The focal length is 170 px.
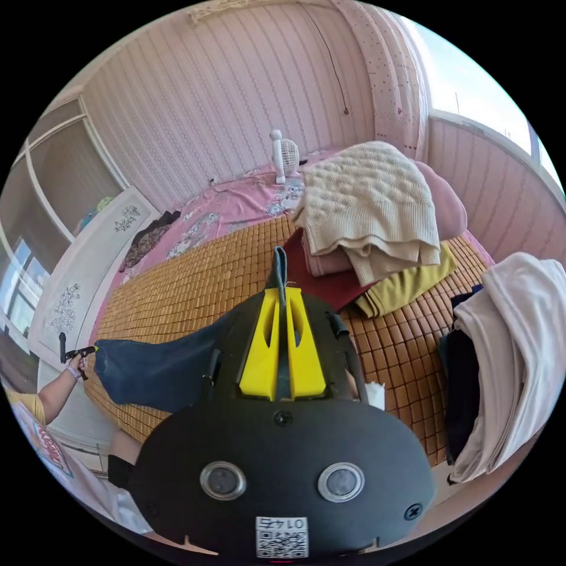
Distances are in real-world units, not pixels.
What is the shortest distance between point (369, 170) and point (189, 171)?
1.821 metres

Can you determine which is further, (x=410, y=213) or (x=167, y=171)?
(x=167, y=171)

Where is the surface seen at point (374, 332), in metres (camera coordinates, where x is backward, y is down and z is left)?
(-0.295, 0.088, -0.181)

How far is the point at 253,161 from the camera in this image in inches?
51.87

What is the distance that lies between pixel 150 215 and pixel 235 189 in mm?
1232

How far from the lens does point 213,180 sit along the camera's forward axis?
1.413 metres

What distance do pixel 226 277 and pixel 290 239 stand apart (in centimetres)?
24.7

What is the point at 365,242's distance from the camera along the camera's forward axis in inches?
8.40

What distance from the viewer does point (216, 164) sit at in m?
1.288

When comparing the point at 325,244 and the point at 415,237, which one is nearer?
the point at 415,237

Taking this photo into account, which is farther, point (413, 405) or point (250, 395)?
point (413, 405)

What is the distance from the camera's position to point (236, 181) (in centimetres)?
118.5

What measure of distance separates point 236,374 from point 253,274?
441mm

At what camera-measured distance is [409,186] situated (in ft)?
0.598

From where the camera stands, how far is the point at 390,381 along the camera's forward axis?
0.770 ft

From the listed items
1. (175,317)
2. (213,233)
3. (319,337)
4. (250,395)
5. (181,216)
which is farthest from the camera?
(181,216)

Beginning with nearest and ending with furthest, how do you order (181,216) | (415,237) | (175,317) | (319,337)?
(319,337) → (415,237) → (175,317) → (181,216)

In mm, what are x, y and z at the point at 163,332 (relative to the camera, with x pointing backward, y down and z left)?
(-472, 153, 420)

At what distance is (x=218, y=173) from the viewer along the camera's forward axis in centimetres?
136.4

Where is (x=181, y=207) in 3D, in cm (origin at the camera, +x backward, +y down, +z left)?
(-132.6, -79.0, 100.1)

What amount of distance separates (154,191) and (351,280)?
7.215ft

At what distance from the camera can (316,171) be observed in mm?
305

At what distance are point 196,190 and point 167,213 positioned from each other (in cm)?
45.5
